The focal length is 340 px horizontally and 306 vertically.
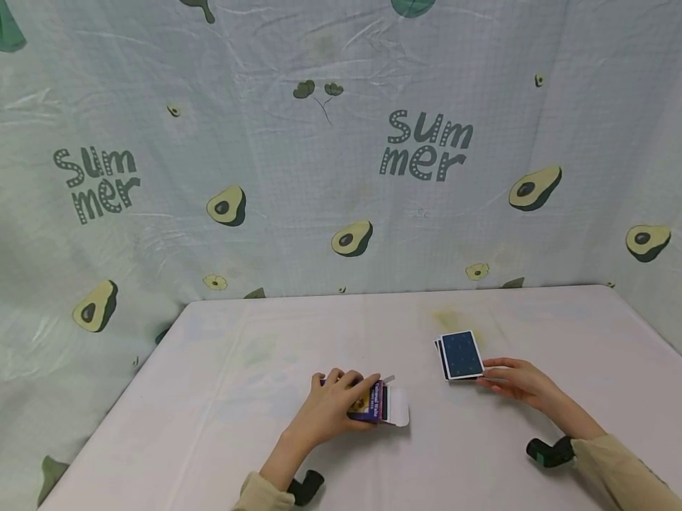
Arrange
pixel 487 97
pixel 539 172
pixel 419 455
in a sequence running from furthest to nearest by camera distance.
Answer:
1. pixel 539 172
2. pixel 487 97
3. pixel 419 455

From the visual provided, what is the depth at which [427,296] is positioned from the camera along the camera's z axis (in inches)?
31.33

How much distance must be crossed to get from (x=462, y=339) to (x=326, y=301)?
326 millimetres

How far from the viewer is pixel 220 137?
615mm

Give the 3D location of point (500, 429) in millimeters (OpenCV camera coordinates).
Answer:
(232, 282, 486)

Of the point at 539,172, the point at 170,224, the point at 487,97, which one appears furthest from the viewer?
the point at 170,224

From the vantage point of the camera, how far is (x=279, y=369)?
0.638 m

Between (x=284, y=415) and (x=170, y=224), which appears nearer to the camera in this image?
(x=284, y=415)

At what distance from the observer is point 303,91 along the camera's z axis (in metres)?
0.568

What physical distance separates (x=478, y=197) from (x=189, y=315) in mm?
688

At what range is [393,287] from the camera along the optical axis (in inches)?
31.31

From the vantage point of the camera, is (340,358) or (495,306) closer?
(340,358)

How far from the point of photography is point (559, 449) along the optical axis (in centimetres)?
42.5

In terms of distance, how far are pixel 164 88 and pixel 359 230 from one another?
1.429ft

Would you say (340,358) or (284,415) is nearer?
(284,415)

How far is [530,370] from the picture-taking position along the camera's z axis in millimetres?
489

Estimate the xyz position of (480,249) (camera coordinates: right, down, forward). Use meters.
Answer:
(0.301, -0.013, 0.723)

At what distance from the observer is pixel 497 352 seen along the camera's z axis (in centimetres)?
61.4

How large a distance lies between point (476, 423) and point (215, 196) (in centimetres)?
63.7

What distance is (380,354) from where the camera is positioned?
650 mm

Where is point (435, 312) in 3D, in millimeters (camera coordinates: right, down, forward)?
(208, 138, 738)

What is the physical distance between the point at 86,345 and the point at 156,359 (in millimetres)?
156

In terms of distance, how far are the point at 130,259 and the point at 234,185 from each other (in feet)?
0.807
